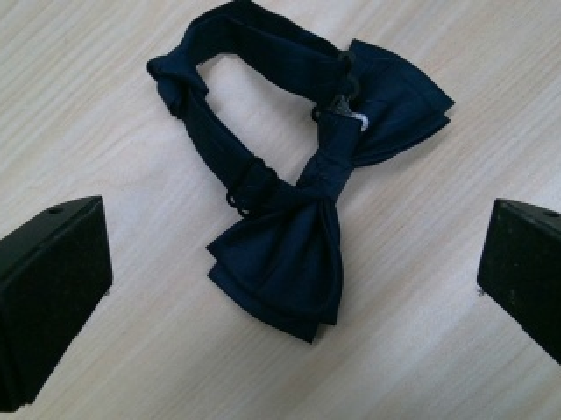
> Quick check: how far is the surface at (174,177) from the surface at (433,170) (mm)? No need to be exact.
109
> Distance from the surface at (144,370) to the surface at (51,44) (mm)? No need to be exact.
158
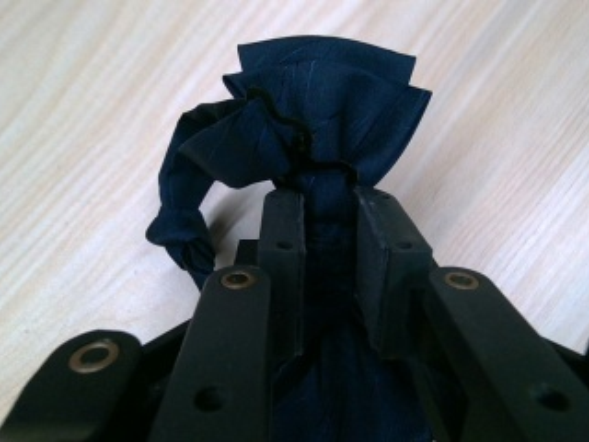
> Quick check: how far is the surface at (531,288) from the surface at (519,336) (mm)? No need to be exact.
105
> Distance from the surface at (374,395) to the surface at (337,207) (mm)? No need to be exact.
49
